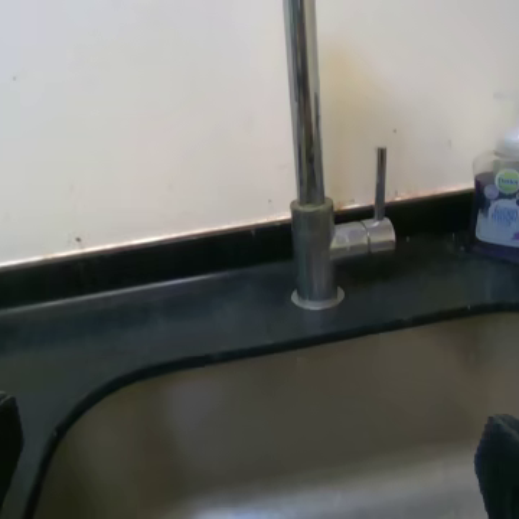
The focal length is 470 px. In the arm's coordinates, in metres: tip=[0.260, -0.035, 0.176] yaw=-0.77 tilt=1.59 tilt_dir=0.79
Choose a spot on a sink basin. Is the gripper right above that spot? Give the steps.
Sink basin: pixel (329, 430)
Spot straight below the gripper: below the image
Offset right in the image ≈ 0.027 m
Offset up in the image ≈ 0.253 m
Image right, in the arm's axes = (cos(yaw), sin(yaw)) = (cos(-0.77), sin(-0.77)) = (0.718, -0.696)
Image up, in the arm's axes = (-sin(yaw), cos(yaw)) = (0.696, 0.718)
Move = offset right × image right + offset up × image up = 0.027 × (0.718, -0.696) + 0.253 × (0.696, 0.718) = (0.195, 0.163) m
New position = tip + move = (0.260, -0.035) + (0.195, 0.163) = (0.455, 0.128) m
Length of the move = √(0.195² + 0.163²) = 0.254 m
Lined up (within 0.02 m)? 0.254 ≥ 0.02, so no
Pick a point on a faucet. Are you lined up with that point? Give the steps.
Faucet: pixel (326, 242)
Spot straight below the gripper: below the image
Offset right in the image ≈ 0.046 m
Offset up in the image ≈ 0.310 m
Image right, in the arm's axes = (cos(yaw), sin(yaw)) = (cos(-0.77), sin(-0.77)) = (0.718, -0.696)
Image up, in the arm's axes = (-sin(yaw), cos(yaw)) = (0.696, 0.718)
Move = offset right × image right + offset up × image up = 0.046 × (0.718, -0.696) + 0.310 × (0.696, 0.718) = (0.249, 0.191) m
New position = tip + move = (0.260, -0.035) + (0.249, 0.191) = (0.509, 0.156) m
Length of the move = √(0.249² + 0.191²) = 0.314 m
Lined up (within 0.02 m)? 0.314 ≥ 0.02, so no
